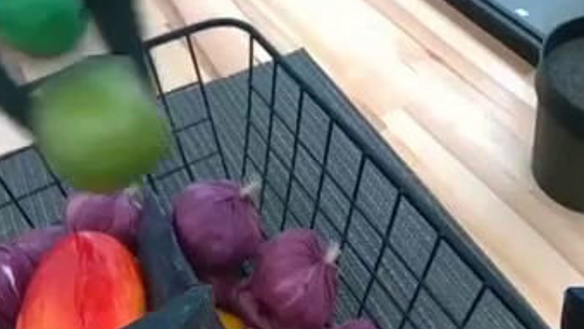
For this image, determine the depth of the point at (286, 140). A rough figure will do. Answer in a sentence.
Its depth is about 18 inches.

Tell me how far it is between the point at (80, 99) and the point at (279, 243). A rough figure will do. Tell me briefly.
5 inches or so.

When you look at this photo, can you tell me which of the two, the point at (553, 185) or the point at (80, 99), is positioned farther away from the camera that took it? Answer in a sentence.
That's the point at (553, 185).

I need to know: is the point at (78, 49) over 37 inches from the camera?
nope

